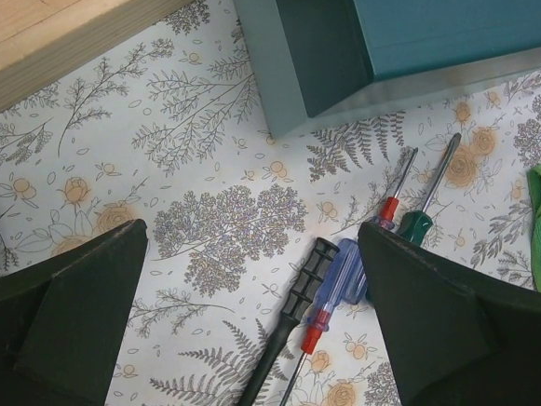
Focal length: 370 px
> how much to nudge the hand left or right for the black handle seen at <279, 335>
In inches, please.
That's 0.8 in to the right.
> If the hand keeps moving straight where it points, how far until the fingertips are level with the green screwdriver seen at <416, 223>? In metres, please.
About 0.104 m along the axis.
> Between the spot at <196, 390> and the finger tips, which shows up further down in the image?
The spot at <196, 390> is further down in the image.
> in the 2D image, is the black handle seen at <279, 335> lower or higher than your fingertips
In the 2D image, the black handle seen at <279, 335> appears lower than the fingertips.
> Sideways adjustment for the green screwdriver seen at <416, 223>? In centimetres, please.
About 14.8 cm to the right, I think.
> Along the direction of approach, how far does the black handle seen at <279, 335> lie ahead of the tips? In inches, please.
0.6 in ahead.
